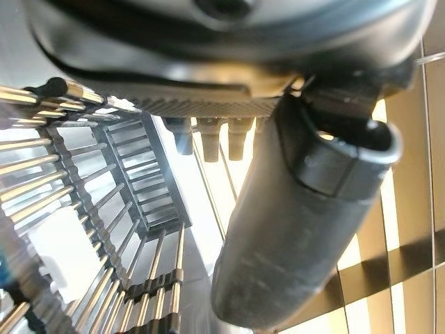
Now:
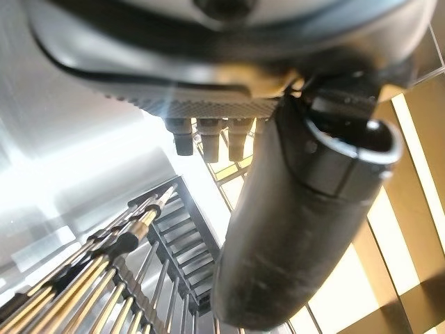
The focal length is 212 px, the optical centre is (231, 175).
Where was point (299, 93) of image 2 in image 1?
on the gripper
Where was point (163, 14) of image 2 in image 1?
on the gripper
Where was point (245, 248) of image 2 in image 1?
on the gripper
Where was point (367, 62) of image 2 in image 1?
on the gripper
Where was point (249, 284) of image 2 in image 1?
on the gripper
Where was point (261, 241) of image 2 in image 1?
on the gripper
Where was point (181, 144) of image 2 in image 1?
on the gripper
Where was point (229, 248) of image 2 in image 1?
on the gripper
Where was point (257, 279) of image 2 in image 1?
on the gripper
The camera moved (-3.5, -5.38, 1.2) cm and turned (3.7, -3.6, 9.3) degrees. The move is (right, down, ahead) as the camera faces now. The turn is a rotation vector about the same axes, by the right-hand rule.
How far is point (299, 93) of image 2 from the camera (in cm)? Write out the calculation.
Same point in image 1: it moves with the camera, so can't triangulate
Depth by eye ~ 5.3 cm
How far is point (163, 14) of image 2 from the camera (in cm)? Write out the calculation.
Same point in image 1: it moves with the camera, so can't triangulate
Depth by eye ~ 4.3 cm
